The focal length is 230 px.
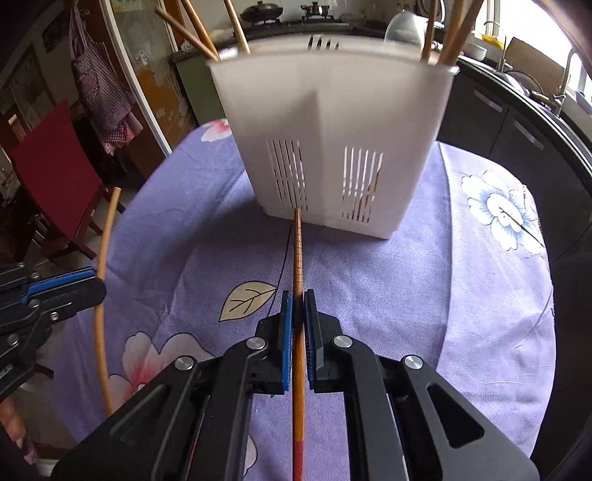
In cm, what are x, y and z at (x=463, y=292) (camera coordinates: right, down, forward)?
(15.4, 4.3, 16.2)

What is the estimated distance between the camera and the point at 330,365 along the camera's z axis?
0.07 m

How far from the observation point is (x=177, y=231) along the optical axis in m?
0.24

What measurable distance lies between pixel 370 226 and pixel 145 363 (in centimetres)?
24.7

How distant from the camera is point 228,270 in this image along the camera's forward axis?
8.04 inches

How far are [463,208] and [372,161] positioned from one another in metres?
0.17

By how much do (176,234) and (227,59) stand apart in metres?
0.20

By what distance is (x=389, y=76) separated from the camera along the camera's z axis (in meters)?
0.08

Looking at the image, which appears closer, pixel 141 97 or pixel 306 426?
pixel 306 426

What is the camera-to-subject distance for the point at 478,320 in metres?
0.14

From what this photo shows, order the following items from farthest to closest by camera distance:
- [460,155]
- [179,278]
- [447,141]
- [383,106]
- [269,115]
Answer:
[447,141] → [460,155] → [179,278] → [269,115] → [383,106]

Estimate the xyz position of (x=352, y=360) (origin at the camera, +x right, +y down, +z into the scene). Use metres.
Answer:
(0.020, 0.040, 0.070)

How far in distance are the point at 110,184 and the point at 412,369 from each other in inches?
98.52

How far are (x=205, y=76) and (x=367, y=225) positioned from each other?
1685 mm

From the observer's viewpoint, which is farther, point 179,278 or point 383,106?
point 179,278

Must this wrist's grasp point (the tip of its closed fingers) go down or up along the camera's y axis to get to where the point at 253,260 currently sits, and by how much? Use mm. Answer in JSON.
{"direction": "up", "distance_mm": 21}

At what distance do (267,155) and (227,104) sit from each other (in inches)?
1.91

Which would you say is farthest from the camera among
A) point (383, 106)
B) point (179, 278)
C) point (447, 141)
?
point (447, 141)

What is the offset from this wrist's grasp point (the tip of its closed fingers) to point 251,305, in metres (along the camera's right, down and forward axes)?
(-0.037, 0.015, 0.055)

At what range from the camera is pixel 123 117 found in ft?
2.61

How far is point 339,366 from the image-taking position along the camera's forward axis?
0.243 feet

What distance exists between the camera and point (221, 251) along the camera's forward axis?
0.708ft

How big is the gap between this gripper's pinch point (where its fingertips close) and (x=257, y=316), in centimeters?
6.3

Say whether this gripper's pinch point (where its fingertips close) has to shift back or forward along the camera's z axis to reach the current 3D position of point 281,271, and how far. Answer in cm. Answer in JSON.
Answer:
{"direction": "forward", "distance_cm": 6.8}

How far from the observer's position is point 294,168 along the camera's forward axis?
0.16 meters

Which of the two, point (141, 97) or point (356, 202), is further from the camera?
point (141, 97)

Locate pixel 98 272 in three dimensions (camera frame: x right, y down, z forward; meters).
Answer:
(-0.118, 0.017, 0.099)
